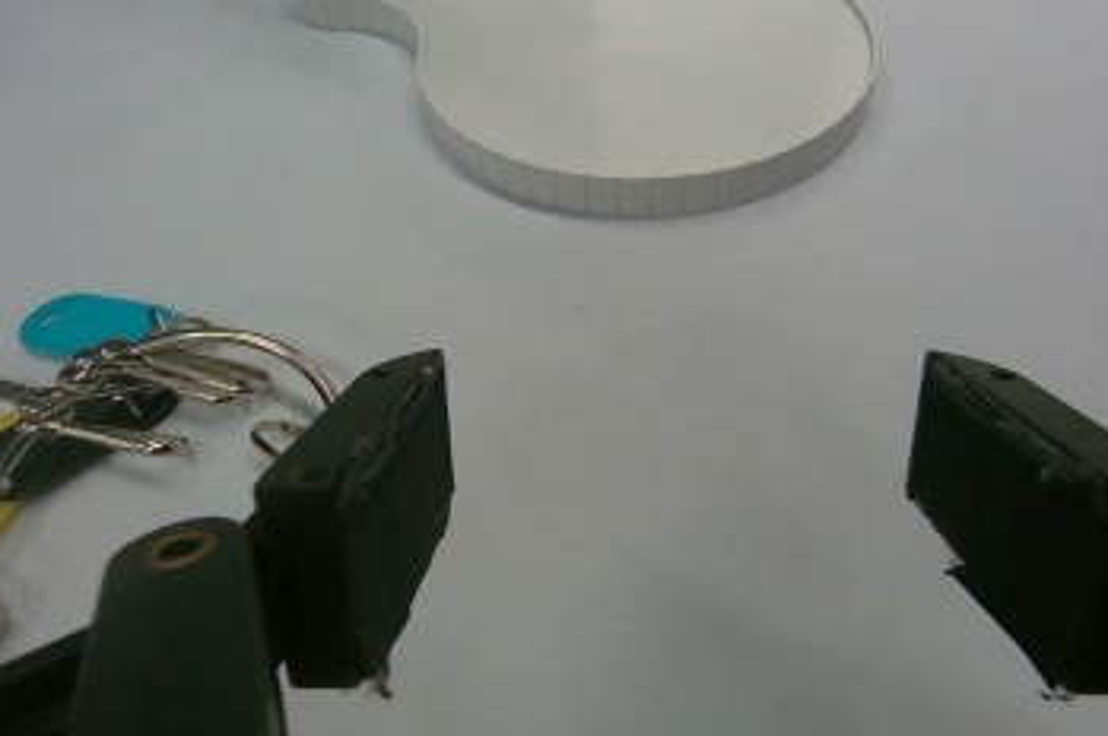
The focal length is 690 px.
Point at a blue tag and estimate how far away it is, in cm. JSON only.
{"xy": [74, 322], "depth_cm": 19.6}
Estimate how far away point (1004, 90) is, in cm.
25.3
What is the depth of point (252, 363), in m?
0.19
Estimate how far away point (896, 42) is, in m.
0.27
